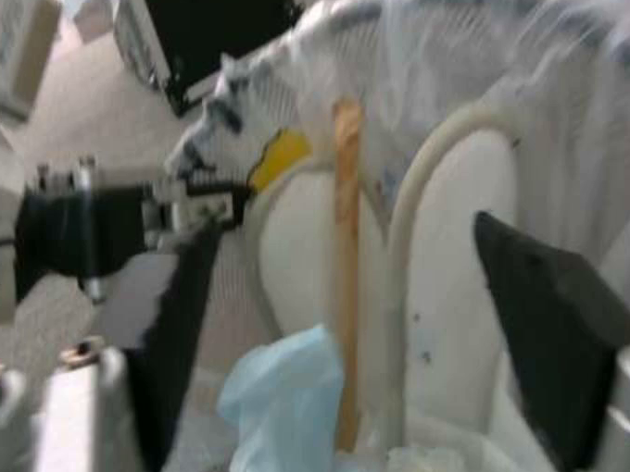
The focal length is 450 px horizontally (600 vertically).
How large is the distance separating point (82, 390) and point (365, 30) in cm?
19.9

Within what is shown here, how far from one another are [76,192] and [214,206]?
0.078 metres

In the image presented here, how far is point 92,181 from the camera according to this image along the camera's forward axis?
17.6cm

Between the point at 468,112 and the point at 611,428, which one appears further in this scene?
the point at 468,112

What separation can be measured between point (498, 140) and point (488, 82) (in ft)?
0.068

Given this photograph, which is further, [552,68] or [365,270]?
[365,270]

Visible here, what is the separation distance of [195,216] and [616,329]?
18.9cm

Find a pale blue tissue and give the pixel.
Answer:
(285, 432)

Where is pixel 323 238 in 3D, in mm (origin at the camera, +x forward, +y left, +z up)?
(254, -5, -1)

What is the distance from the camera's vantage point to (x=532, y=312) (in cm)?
10.2

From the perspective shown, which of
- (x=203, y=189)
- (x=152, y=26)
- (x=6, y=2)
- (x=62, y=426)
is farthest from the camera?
(x=152, y=26)

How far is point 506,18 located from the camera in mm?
198

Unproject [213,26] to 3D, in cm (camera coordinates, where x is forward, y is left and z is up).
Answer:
(121.1, 27.1, 42.1)

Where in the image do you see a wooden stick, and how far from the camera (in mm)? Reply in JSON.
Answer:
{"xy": [348, 284], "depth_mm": 258}

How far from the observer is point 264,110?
9.54 inches

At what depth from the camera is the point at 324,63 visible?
0.780ft

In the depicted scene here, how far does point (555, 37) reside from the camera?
0.187 m

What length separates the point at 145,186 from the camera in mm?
197

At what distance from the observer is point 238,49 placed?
1261 millimetres
